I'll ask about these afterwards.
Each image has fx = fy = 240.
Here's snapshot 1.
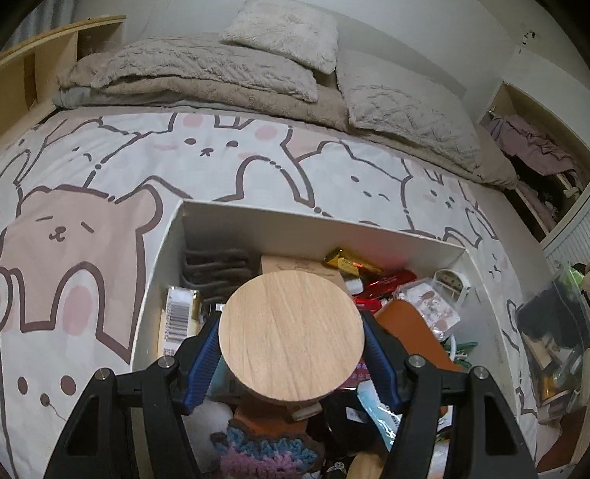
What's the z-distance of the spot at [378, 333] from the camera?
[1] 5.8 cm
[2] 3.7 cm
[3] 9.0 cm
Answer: [3] 9.0 cm
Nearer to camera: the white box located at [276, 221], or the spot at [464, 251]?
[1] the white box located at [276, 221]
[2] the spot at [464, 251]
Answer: [1] the white box located at [276, 221]
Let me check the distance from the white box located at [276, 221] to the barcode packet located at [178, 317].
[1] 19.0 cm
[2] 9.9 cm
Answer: [2] 9.9 cm
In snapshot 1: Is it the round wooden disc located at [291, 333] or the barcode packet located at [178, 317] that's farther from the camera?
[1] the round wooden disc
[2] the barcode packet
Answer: [2] the barcode packet
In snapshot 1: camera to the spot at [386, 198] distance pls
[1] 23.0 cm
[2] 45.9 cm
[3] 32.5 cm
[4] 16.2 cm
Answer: [2] 45.9 cm
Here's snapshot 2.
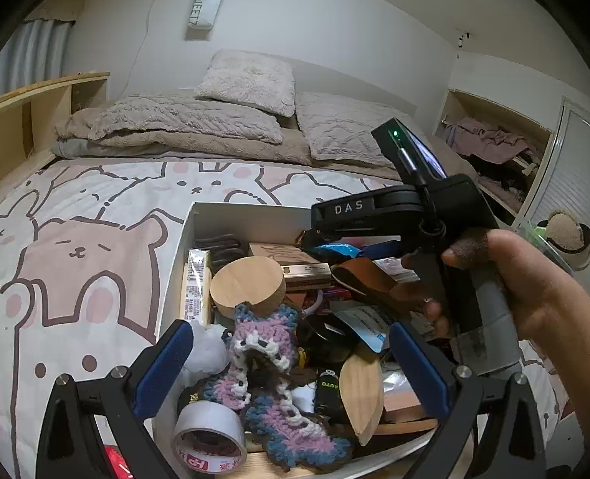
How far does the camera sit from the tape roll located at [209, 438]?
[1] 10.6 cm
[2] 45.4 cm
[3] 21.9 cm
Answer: [1] 10.6 cm
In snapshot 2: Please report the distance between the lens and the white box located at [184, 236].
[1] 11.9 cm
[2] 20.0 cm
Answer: [2] 20.0 cm
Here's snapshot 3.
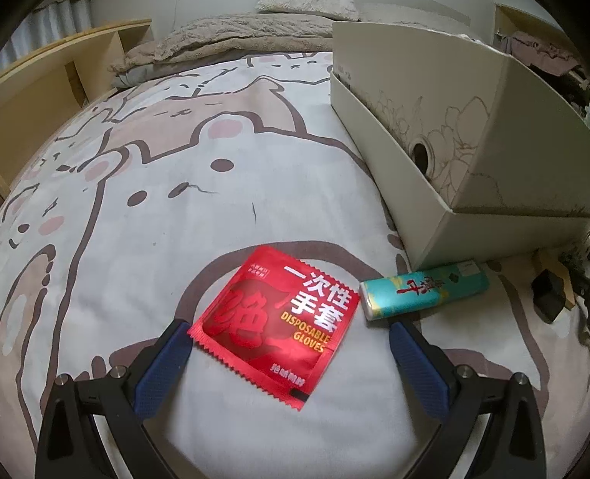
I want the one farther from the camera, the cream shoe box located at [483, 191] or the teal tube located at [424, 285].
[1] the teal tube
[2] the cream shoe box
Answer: [1] the teal tube
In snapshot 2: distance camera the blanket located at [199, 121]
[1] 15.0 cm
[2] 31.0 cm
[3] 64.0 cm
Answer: [3] 64.0 cm
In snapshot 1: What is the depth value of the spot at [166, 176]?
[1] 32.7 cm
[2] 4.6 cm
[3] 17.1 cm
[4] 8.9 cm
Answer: [1] 32.7 cm
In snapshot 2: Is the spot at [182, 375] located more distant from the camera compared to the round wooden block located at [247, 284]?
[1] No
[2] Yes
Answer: [1] No
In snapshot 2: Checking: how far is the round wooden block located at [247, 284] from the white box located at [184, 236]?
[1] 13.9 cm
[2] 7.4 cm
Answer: [2] 7.4 cm
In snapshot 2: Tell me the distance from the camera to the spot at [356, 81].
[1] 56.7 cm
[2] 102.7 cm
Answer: [2] 102.7 cm
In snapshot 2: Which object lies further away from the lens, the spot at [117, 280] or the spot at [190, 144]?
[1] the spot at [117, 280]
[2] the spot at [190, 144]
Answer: [2] the spot at [190, 144]
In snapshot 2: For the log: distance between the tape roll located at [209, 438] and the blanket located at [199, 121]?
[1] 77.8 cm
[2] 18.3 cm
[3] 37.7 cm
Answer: [1] 77.8 cm
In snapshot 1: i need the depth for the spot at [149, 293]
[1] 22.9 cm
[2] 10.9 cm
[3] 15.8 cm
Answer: [2] 10.9 cm
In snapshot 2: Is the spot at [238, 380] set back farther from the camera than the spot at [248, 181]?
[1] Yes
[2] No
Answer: [2] No
